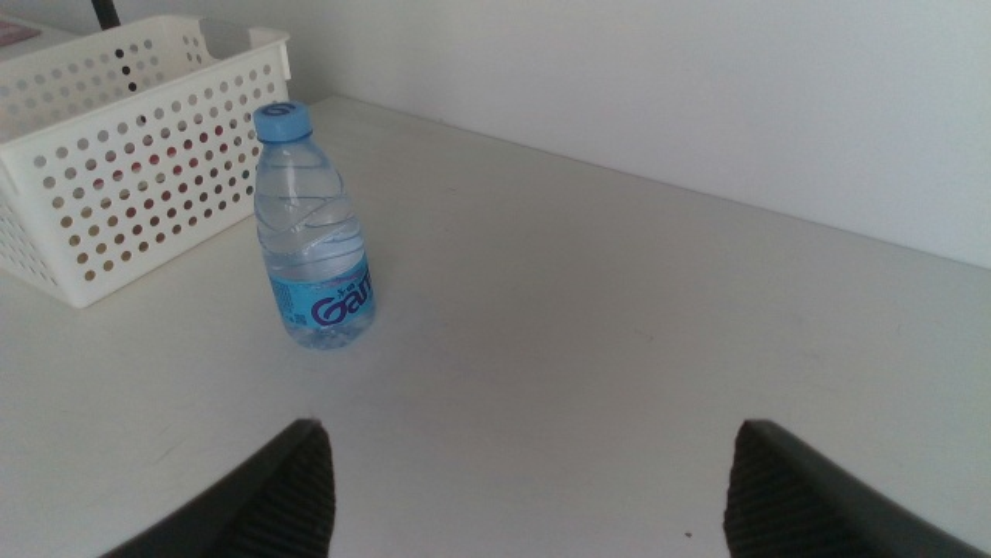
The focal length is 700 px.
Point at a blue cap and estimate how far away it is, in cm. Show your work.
Position in the image: (284, 124)
Edges: (256, 127), (308, 117)
Size in pixels = sqrt((308 - 256)^2 + (127 - 117)^2) = 53 px
Physical size ≈ 2.9 cm
Distance from the camera = focal length * physical size / size in pixels = 700 * 2.9 / 53 = 38.3 cm
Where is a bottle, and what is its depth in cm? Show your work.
Position in the image: (312, 241)
Edges: (277, 104), (337, 346)
Size in pixels = sqrt((337 - 277)^2 + (346 - 104)^2) = 249 px
Physical size ≈ 16.7 cm
Distance from the camera = focal length * physical size / size in pixels = 700 * 16.7 / 249 = 46.9 cm
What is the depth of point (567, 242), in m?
0.59
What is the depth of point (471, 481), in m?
0.39
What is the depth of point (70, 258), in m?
0.51
